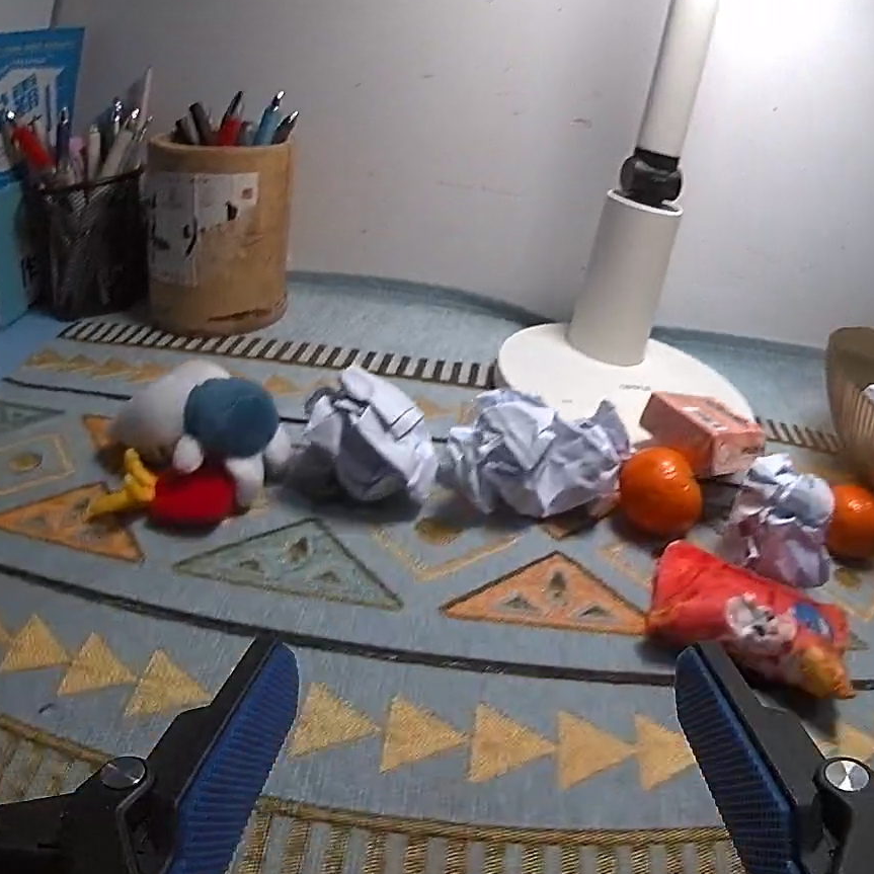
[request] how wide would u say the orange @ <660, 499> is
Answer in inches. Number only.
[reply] 1.4
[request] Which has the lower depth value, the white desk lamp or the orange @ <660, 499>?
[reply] orange
